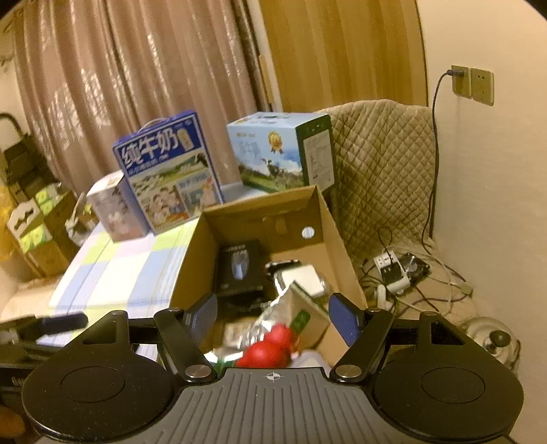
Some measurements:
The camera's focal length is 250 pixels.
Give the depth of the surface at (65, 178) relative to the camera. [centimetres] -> About 152 cm.
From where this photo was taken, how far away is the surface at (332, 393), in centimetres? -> About 5 cm.
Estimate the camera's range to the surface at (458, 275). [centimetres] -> About 70 cm.
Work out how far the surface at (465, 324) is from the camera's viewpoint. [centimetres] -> About 43 cm.
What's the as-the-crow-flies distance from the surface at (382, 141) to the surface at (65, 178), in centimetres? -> About 217 cm.
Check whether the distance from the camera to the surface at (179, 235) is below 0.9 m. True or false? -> True.
